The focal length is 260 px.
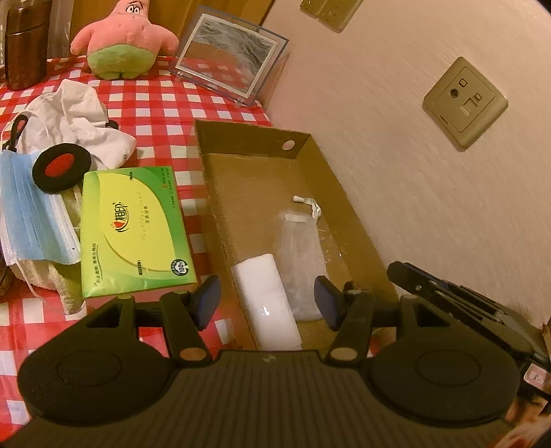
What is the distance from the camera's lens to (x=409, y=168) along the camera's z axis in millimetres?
293

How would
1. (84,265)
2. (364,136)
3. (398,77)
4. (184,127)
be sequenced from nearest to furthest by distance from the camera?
(84,265), (398,77), (364,136), (184,127)

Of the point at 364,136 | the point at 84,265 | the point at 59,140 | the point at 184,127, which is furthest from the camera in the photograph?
the point at 184,127

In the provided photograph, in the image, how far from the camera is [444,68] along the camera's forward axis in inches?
8.68

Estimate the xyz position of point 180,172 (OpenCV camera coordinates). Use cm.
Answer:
(-13.0, -6.7, 35.8)

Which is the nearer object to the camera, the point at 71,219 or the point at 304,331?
the point at 71,219

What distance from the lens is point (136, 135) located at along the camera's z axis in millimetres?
361

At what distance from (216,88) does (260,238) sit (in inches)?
14.51

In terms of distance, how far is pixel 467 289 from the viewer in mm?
172

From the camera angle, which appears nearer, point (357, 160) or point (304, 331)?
point (304, 331)

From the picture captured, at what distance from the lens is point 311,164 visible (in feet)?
1.460

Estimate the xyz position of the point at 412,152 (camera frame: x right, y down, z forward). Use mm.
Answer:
(183, -85, 286)

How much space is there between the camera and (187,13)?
1.510 ft

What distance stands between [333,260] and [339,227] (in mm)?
53

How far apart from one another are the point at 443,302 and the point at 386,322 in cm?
8.3

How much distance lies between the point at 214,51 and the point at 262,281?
1.578 ft

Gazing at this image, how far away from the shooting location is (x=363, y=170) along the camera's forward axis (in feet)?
1.178

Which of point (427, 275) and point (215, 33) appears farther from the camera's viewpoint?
point (215, 33)

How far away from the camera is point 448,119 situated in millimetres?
230

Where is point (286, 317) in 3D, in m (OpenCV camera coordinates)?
(0.018, 0.106, 0.262)

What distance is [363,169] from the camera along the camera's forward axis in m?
0.359

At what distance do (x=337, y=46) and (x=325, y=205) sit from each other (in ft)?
0.936

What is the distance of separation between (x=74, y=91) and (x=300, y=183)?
1.307 ft
